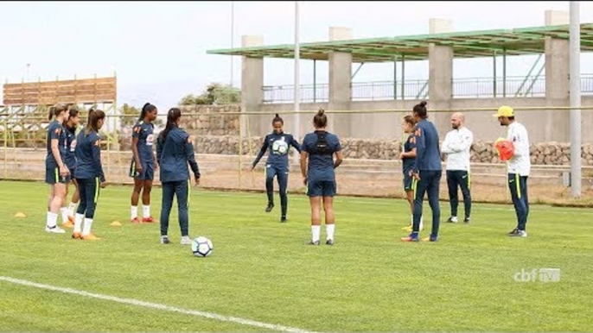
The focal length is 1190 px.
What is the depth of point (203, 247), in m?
13.922
